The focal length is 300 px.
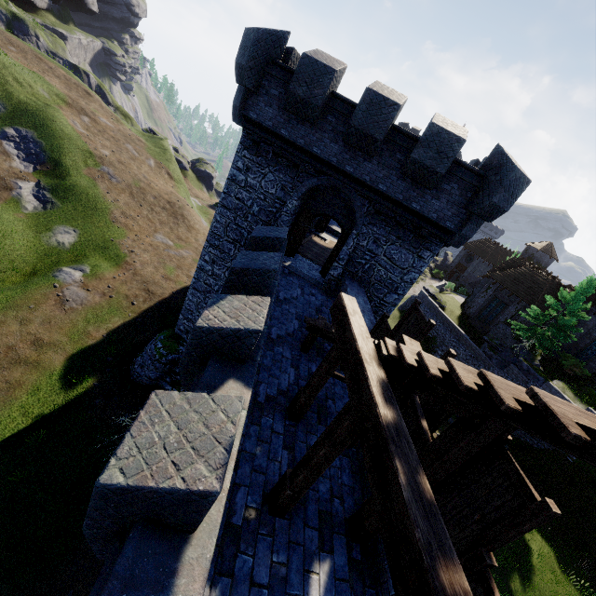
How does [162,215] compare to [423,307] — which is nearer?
[162,215]

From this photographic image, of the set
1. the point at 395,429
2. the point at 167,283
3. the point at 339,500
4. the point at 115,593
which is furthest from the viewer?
the point at 167,283

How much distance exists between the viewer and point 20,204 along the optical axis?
2509 centimetres

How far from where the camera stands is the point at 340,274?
13828mm

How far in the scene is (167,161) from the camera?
41.2 meters

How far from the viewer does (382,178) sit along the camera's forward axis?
37.9 feet

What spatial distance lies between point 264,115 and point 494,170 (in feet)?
28.9

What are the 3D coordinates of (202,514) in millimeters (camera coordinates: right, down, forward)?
(-1064, 2412, 3320)

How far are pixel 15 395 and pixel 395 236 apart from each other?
64.1 feet

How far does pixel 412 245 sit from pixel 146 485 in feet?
39.3

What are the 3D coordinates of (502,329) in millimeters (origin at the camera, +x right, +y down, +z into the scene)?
(23215, 3543, 33844)

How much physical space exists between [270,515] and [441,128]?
1195 centimetres

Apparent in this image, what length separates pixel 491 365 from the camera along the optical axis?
29812 mm

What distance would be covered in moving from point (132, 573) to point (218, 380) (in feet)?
9.28

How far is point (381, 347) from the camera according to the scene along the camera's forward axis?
3.57 meters

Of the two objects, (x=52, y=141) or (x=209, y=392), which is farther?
(x=52, y=141)

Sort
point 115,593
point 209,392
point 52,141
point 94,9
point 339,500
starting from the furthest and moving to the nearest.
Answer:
point 94,9 → point 52,141 → point 339,500 → point 209,392 → point 115,593

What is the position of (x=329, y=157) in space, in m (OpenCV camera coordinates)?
(1.24, -5.56, 11.81)

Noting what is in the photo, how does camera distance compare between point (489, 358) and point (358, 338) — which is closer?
point (358, 338)

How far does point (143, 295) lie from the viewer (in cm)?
2281

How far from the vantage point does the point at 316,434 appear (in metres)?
6.96

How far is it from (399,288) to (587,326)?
2960 cm

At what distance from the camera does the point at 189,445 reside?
357 cm
